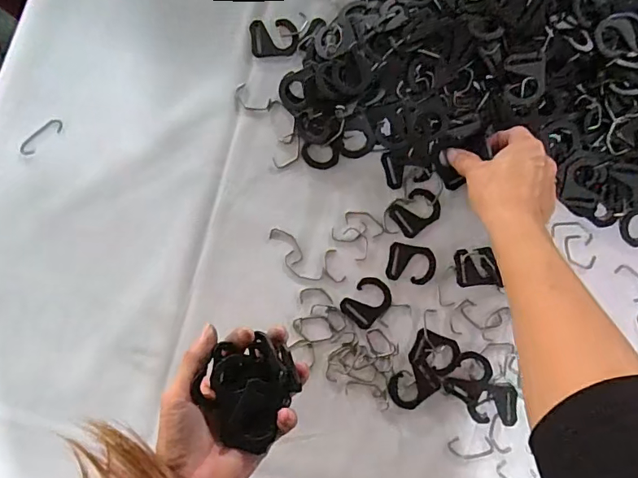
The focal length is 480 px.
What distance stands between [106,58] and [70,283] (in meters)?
0.206

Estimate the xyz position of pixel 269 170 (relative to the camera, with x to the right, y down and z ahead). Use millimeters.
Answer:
(-45, -63, 435)

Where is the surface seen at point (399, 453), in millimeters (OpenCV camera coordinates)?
(73, 192, 427)

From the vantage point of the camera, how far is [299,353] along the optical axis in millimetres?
427

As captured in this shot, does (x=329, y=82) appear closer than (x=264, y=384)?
No

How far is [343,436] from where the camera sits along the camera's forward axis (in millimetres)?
428

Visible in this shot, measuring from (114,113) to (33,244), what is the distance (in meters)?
0.137

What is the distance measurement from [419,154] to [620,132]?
0.585ft

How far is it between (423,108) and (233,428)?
0.309 metres

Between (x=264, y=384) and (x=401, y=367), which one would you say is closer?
(x=264, y=384)

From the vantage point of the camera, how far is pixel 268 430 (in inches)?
13.22

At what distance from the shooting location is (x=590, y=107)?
0.429m

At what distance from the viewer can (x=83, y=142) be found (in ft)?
1.408

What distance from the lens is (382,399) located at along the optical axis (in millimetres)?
428

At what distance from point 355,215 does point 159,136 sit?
0.192m

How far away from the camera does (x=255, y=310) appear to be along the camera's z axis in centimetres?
43.0

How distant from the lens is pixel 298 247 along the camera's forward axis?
1.419 feet

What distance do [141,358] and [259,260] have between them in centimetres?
13.4

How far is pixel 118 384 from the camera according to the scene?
418 millimetres

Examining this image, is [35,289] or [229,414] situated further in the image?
[35,289]

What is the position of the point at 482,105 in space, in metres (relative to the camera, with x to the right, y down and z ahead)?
(0.148, -0.121, 0.430)
